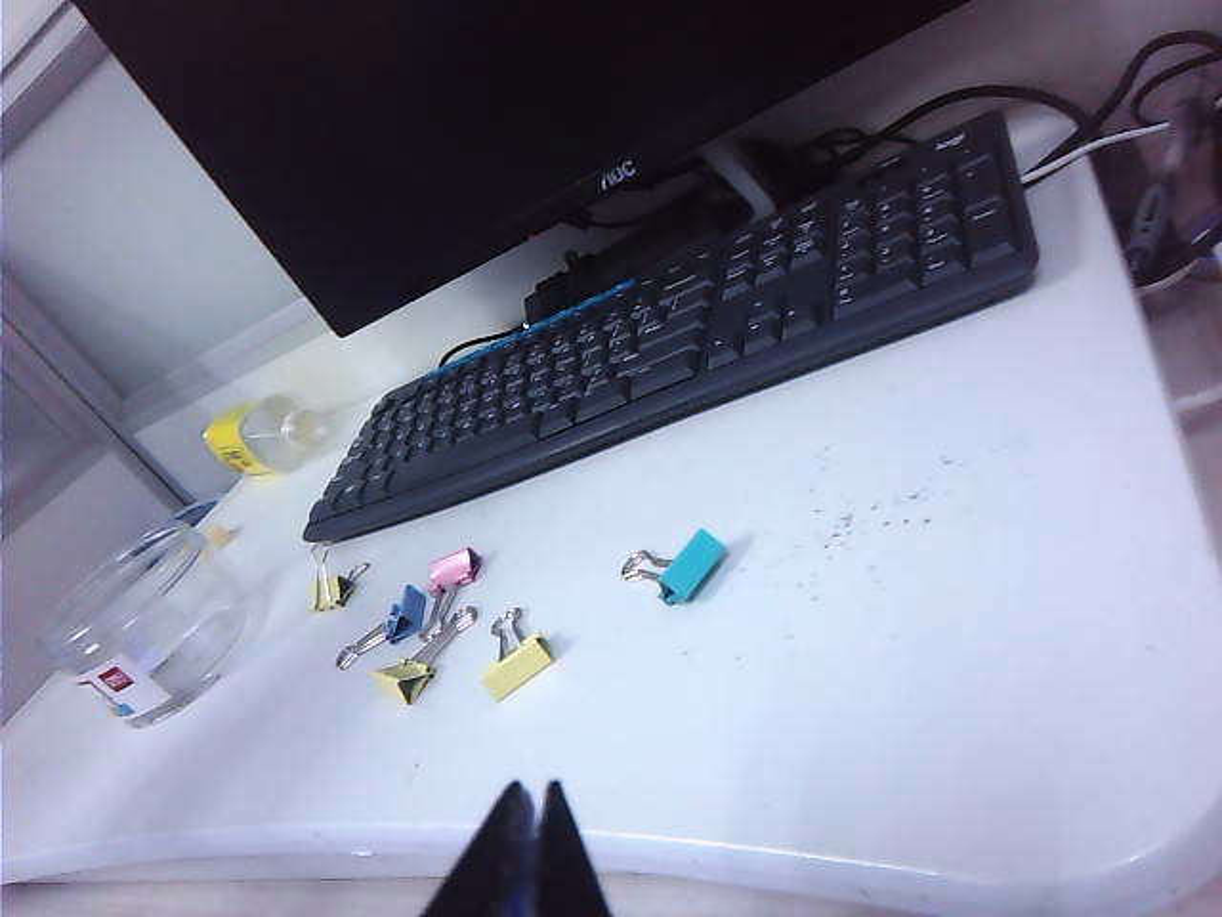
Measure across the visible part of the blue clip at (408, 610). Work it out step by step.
Physical span: about 2.7 cm
Edge pixels: (396, 643), (417, 589)
Apparent span = sqrt((417 - 396)^2 + (643 - 589)^2) = 58 px
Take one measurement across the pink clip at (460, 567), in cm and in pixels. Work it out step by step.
Physical span: about 2.5 cm
Edge pixels: (430, 579), (480, 560)
Apparent span = sqrt((480 - 430)^2 + (579 - 560)^2) = 53 px
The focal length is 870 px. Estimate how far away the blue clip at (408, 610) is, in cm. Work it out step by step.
Depth = focal length * physical span / apparent span = 870 * 2.7 / 58 = 40.5 cm
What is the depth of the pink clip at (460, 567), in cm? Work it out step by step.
Depth = focal length * physical span / apparent span = 870 * 2.5 / 53 = 41.0 cm
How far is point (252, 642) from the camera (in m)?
0.493
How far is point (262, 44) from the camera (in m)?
0.514
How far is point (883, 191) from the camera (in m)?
0.422
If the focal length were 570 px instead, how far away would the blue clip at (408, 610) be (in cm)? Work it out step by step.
Depth = focal length * physical span / apparent span = 570 * 2.7 / 58 = 26.5 cm
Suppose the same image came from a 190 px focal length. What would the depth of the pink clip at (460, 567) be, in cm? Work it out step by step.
Depth = focal length * physical span / apparent span = 190 * 2.5 / 53 = 9.0 cm
